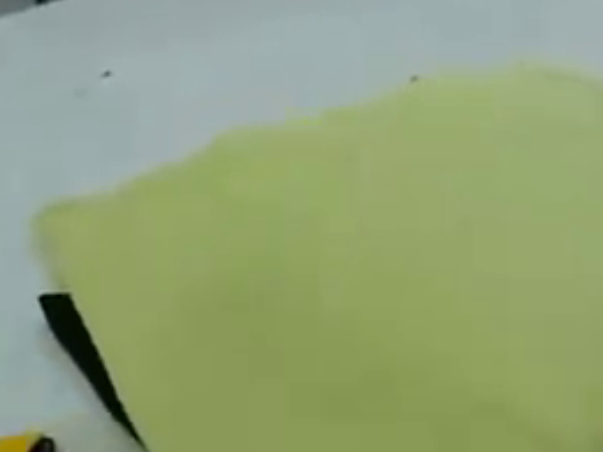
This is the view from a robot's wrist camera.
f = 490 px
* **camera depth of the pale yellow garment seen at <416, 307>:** 16 cm.
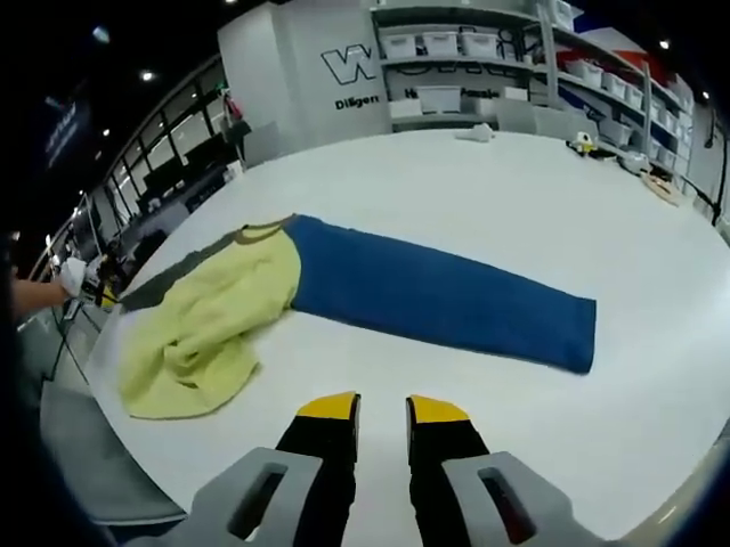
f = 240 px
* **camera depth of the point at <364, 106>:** 204 cm.
